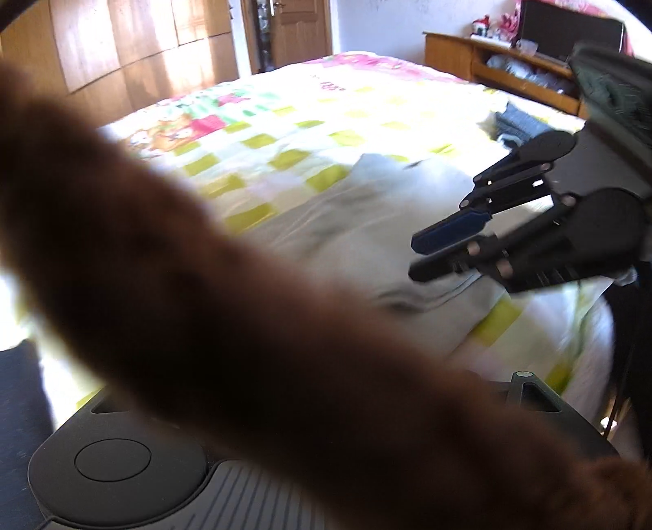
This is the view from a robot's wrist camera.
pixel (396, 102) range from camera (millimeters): 589
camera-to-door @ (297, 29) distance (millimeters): 2131
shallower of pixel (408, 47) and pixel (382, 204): pixel (382, 204)
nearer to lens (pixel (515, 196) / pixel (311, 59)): pixel (515, 196)
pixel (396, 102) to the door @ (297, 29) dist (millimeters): 2539
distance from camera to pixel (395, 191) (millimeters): 307
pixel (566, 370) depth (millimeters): 192
